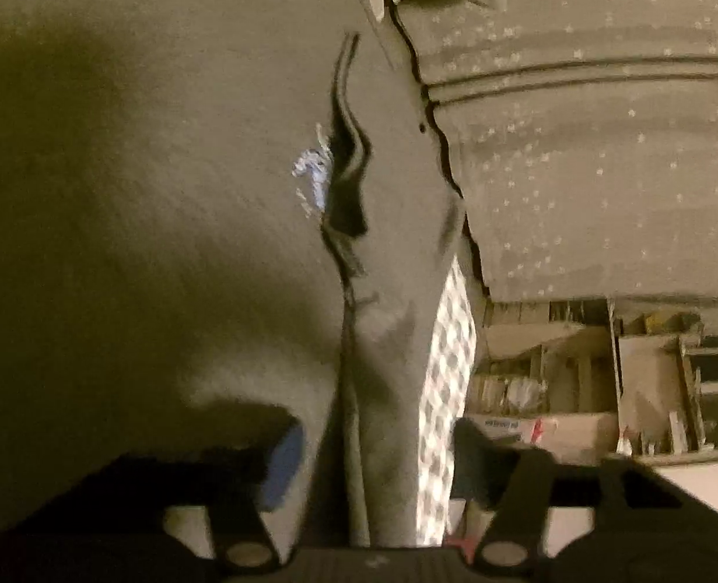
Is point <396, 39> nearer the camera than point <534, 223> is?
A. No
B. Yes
B. Yes
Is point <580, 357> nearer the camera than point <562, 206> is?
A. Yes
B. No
B. No
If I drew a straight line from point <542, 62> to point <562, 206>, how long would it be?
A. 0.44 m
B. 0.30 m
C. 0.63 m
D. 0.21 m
C. 0.63 m
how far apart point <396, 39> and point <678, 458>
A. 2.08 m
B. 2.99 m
A. 2.08 m
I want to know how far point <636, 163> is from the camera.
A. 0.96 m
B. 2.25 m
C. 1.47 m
C. 1.47 m
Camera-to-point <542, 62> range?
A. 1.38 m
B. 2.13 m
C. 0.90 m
A. 1.38 m
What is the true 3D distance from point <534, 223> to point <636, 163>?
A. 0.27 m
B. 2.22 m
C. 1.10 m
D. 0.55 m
D. 0.55 m
